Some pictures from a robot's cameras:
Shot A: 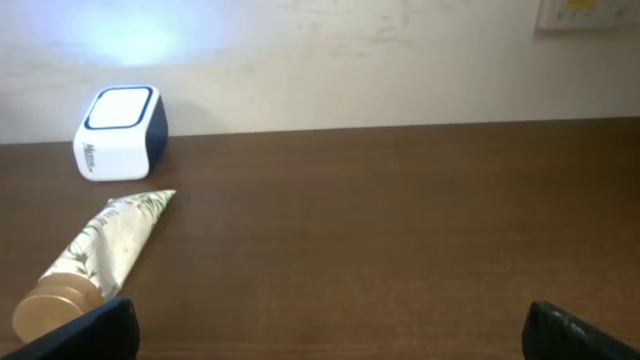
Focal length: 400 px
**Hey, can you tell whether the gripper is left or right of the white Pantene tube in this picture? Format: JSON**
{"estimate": "right"}

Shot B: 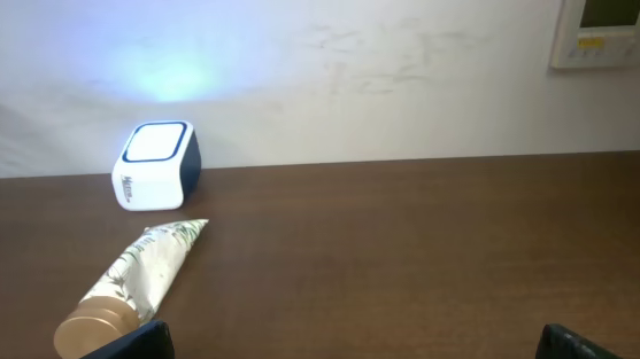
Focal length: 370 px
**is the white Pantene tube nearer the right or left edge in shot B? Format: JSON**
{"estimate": "left"}

